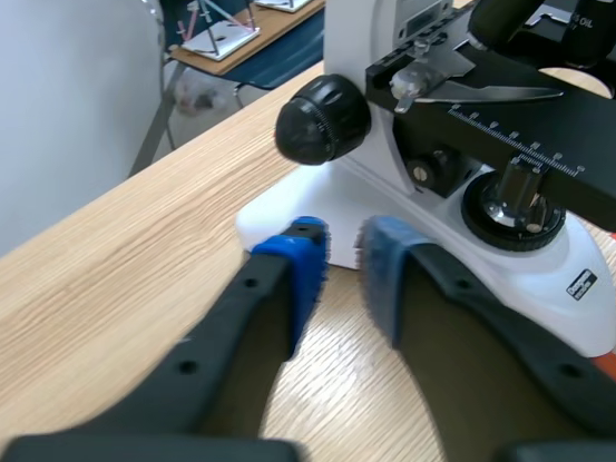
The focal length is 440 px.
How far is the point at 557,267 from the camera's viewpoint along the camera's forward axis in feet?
0.92

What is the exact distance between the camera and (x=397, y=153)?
30.4cm

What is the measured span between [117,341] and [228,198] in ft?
0.54

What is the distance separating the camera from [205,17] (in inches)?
44.67

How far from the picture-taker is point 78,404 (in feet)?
1.05

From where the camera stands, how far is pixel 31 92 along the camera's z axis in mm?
1025

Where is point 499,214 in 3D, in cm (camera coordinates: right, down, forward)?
(12.3, -1.1, 28.1)

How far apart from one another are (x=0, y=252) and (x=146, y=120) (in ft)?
2.33

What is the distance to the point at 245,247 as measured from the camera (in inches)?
14.73

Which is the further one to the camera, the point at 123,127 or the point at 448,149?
the point at 123,127

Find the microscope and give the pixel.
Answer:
[471,165]

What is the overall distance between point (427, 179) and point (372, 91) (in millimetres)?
81

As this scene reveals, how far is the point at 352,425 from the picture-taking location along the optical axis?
0.29m

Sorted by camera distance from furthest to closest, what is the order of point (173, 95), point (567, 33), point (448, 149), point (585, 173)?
1. point (173, 95)
2. point (448, 149)
3. point (567, 33)
4. point (585, 173)

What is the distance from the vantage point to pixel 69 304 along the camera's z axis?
37.6cm

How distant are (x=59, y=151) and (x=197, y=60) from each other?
422 mm

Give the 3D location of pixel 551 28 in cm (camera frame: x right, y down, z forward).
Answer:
(12.5, -10.4, 22.4)

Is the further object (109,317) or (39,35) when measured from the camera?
(39,35)
